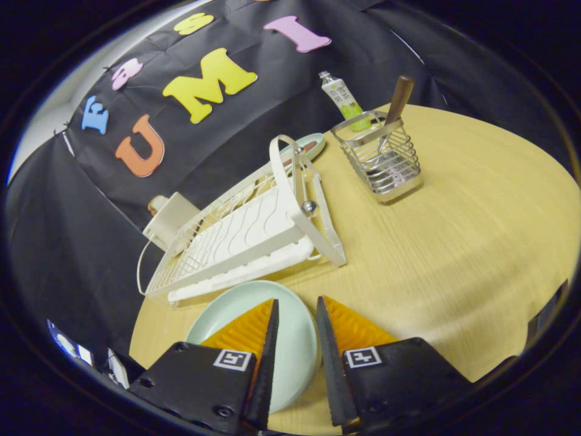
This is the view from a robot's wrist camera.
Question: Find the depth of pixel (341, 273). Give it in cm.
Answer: Approximately 19.5cm.

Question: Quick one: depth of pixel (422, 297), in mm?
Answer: Approximately 121mm.

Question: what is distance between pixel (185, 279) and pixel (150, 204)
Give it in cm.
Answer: Approximately 51.9cm.

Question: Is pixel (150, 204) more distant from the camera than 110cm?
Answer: No.

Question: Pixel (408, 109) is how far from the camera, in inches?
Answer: Approximately 14.9in.

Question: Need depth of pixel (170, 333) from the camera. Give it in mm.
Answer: Approximately 294mm.

